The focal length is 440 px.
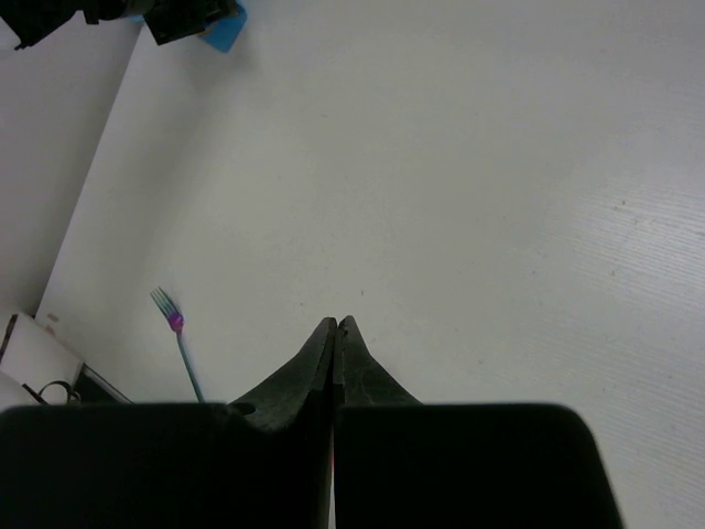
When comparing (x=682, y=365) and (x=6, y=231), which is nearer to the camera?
(x=682, y=365)

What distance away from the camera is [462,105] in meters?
0.42

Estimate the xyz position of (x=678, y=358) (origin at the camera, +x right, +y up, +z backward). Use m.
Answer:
(0.241, -0.068, -0.321)

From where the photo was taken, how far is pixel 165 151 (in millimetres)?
610

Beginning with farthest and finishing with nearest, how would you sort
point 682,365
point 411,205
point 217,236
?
point 217,236 → point 411,205 → point 682,365

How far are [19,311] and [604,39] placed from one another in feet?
2.87

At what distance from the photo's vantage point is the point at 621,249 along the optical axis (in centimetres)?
34.6

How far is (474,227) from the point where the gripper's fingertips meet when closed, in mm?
282

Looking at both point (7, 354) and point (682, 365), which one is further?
point (7, 354)

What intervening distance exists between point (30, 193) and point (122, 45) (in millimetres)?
269

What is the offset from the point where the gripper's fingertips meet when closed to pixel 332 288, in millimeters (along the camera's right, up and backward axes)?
(-18, -2, -311)

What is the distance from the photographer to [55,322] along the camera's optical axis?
665mm

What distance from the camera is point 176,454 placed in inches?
1.23

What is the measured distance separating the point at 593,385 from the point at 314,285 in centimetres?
27.5

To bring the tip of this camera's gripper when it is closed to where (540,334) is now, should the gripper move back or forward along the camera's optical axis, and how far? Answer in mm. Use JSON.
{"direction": "forward", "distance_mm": 214}

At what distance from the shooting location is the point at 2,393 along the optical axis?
2.229ft

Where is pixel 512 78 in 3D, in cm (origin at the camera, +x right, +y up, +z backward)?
(14.8, 17.7, -40.6)

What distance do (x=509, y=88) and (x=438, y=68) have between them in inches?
3.04

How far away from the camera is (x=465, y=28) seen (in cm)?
43.5

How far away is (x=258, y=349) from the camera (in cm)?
49.1

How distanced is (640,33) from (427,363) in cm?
33.7

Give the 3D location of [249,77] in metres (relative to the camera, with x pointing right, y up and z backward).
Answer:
(-0.135, 0.245, -0.558)

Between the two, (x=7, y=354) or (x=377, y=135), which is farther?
(x=7, y=354)

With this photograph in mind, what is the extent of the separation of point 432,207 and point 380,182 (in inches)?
2.52

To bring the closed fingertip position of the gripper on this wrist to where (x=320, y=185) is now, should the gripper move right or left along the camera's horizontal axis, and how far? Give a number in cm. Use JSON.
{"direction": "left", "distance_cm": 3.3}

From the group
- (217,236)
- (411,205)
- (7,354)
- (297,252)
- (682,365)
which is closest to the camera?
(682,365)

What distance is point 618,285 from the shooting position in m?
0.34
